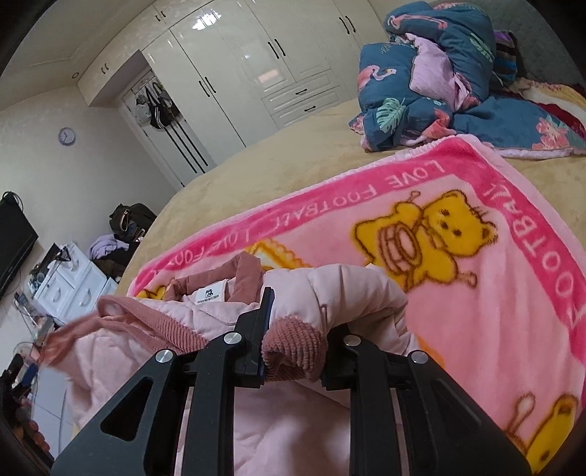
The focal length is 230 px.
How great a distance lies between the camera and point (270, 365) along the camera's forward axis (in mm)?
71

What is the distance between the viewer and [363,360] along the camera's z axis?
66 millimetres

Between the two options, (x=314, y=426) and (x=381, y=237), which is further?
(x=381, y=237)

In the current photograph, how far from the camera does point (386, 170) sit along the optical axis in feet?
1.444

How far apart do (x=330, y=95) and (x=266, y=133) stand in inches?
31.44

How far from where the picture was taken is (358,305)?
0.294 feet

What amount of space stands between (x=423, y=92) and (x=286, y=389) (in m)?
0.700

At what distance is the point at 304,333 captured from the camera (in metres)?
0.072

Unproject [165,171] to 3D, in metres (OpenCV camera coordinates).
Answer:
(-1.876, -1.025, 2.871)

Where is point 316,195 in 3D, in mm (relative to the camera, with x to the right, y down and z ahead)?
(55, -99, 487)

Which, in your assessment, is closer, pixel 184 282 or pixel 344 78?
pixel 184 282

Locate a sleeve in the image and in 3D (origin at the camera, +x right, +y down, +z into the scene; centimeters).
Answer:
(330, 289), at (1.5, 2.0, 8.7)

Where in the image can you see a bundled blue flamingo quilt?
[440,73]

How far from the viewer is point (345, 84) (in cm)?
187.6

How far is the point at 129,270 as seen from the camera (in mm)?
825

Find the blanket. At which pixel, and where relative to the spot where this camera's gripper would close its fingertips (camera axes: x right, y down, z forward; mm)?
[476,311], offset (200, 41, 44)

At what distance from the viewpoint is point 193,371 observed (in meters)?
0.064

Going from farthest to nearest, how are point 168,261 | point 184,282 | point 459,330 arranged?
point 168,261, point 184,282, point 459,330

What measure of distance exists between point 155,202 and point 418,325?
3.099 metres

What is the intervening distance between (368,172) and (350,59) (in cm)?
215.2
